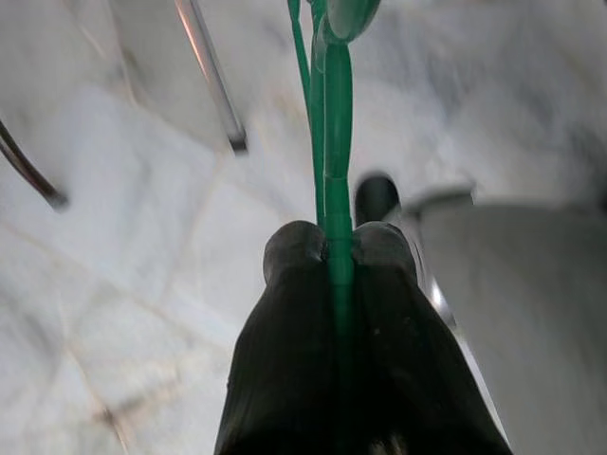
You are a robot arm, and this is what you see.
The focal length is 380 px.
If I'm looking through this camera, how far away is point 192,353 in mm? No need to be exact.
644 mm
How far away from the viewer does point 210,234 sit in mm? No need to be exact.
618 mm
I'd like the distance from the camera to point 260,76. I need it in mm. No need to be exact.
574 mm
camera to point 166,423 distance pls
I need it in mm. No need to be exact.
662 mm
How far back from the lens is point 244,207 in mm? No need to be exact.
607 mm
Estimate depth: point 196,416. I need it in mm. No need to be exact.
656 mm
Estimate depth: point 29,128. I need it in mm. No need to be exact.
614 mm
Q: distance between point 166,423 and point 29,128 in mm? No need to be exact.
546 mm
